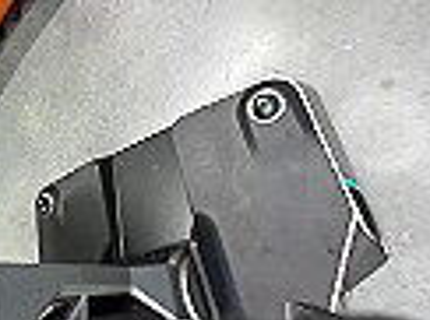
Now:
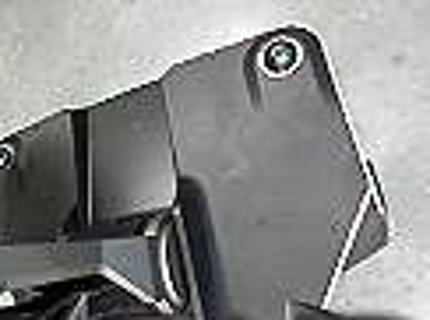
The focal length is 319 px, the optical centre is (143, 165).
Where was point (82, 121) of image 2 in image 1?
[108, 169]
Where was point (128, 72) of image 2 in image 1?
[145, 115]
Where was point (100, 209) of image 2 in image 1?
[130, 244]
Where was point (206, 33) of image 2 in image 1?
[210, 75]
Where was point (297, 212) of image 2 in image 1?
[296, 239]
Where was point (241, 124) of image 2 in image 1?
[241, 165]
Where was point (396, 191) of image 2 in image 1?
[405, 205]
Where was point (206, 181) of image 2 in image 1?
[216, 215]
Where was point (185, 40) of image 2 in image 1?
[192, 83]
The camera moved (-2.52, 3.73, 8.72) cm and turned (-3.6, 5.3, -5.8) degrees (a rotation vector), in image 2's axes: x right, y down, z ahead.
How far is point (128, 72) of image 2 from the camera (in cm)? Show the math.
In image 1: (145, 115)
Lens distortion: small
Without the rotation = (145, 115) rotated by (3.6, -5.3, 5.8) degrees = (121, 93)
Disparity in y = 93 − 72 = 21 px
Pixels from centre = 93 − 165 = -72 px
Depth = (focal length × move down − pixels from centre × move ahead) ÷ disparity = (319 × 3.73 − (-72) × 8.72) ÷ 21 = (1189.87 − (-627.84)) ÷ 21 = 1817.71 ÷ 21 = 86.6 cm
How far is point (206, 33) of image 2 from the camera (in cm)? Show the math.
In image 1: (210, 75)
Lens distortion: small
Without the rotation = (210, 75) rotated by (3.6, -5.3, 5.8) degrees = (190, 60)
Disparity in y = 60 − 33 = 27 px
Pixels from centre = 60 − 165 = -105 px
Depth = (focal length × move down − pixels from centre × move ahead) ÷ disparity = (319 × 3.73 − (-105) × 8.72) ÷ 27 = (1189.87 − (-915.6)) ÷ 27 = 2105.47 ÷ 27 = 78.0 cm
